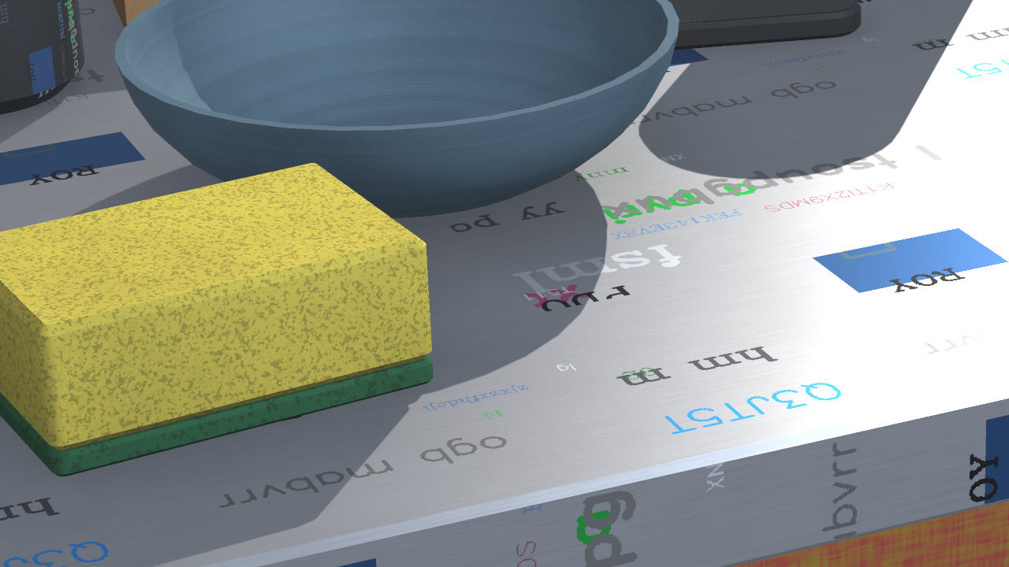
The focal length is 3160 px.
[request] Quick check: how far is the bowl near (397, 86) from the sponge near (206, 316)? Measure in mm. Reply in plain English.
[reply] Straight line: 216 millimetres.
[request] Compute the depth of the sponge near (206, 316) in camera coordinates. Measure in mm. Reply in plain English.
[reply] Maybe 707 millimetres.
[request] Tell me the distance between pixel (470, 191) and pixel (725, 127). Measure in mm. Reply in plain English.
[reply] roughly 112 millimetres
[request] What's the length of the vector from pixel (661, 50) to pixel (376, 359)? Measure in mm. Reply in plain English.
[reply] About 144 millimetres.
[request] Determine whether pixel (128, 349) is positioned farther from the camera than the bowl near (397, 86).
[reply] No
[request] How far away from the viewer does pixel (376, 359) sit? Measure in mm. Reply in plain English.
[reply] About 732 millimetres.
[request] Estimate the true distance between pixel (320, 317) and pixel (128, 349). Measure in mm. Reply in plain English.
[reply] My estimate is 47 millimetres.
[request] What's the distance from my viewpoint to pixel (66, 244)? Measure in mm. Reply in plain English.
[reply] The camera is 734 millimetres from pixel (66, 244).
